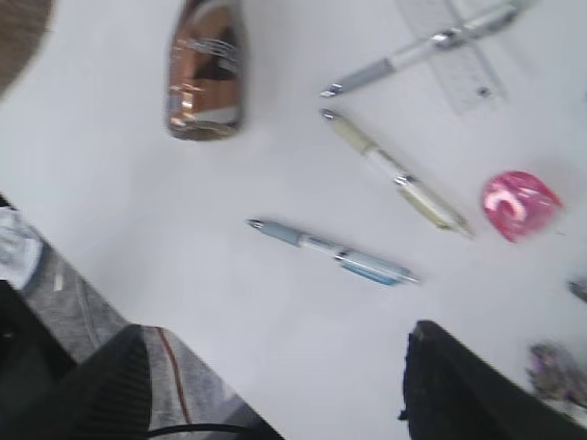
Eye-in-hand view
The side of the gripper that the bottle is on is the left.
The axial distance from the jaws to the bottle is 31.2 cm.
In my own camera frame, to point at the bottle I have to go up.
